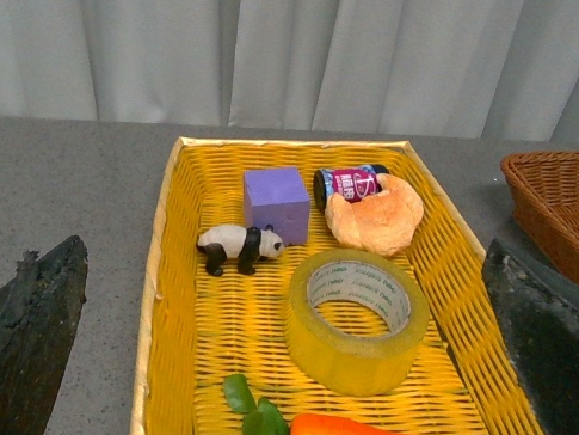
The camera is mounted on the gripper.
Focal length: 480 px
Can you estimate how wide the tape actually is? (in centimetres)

10.2 centimetres

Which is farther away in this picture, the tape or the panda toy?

the panda toy

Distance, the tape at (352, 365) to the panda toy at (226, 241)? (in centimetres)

15.5 centimetres

